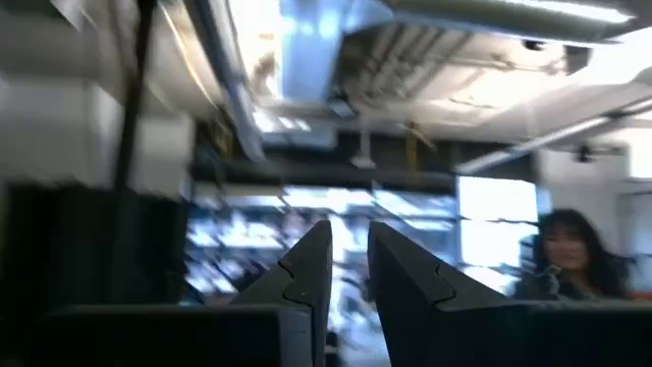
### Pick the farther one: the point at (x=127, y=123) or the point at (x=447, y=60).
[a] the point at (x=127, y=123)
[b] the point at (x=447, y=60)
b

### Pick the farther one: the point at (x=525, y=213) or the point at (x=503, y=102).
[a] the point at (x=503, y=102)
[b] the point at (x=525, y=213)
b

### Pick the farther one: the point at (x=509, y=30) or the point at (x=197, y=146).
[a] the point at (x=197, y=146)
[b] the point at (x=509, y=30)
a

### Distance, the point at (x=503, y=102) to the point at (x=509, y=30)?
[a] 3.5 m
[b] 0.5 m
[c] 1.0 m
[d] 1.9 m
d

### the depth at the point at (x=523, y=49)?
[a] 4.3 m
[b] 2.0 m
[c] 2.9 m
c

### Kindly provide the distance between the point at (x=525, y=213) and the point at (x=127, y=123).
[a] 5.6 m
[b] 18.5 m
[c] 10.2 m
a

